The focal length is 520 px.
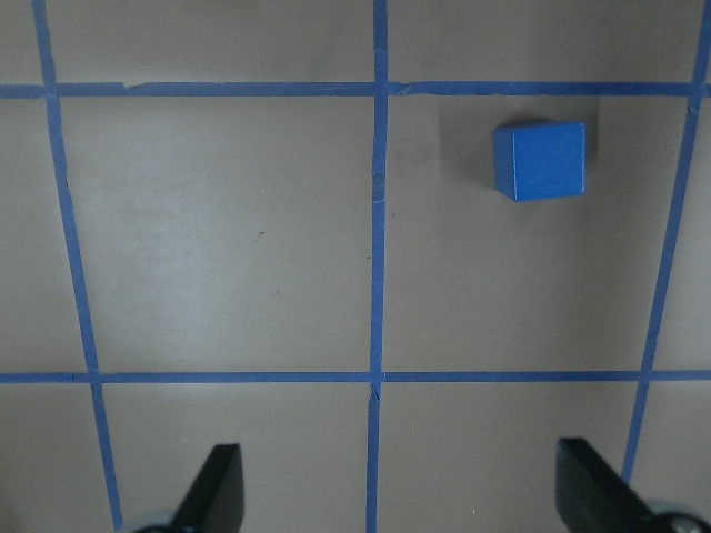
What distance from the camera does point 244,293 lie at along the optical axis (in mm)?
428

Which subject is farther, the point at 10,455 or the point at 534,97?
the point at 10,455

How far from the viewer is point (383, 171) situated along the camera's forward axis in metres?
0.40

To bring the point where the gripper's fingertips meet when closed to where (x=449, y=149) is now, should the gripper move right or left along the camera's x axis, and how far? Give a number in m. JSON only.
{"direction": "right", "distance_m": 0.058}

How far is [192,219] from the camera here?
410mm

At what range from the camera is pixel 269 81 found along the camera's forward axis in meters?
0.38

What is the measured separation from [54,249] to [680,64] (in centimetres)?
50.3

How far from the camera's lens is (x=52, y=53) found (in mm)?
374

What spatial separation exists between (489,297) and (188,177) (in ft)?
0.85

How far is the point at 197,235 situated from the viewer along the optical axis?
41.4 cm

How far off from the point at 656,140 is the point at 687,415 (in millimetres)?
252

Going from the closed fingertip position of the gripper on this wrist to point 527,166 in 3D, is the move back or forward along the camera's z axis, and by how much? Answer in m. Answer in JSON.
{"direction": "forward", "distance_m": 0.191}

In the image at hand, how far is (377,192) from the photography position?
0.41m

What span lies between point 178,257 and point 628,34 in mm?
380

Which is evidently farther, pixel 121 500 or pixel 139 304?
pixel 121 500

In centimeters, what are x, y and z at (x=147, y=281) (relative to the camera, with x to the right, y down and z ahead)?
(-17.3, 1.2, 42.4)

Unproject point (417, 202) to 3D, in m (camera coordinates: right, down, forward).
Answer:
(0.047, -0.051, 0.408)

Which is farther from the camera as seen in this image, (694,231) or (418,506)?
(418,506)

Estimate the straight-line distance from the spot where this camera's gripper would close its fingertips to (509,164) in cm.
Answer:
25.6

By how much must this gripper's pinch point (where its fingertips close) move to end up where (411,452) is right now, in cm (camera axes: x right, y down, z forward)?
(3.7, 11.3, 31.4)

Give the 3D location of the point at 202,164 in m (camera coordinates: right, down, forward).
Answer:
(-0.119, -0.078, 0.398)

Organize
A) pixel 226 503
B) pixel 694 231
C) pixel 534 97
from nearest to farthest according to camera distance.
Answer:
pixel 226 503, pixel 534 97, pixel 694 231

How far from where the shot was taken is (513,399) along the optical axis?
0.46m

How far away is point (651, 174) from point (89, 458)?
1.774 ft

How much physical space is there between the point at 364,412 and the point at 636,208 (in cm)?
28.3

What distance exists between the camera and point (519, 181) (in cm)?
35.4

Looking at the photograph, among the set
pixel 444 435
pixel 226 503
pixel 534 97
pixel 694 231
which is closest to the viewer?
pixel 226 503
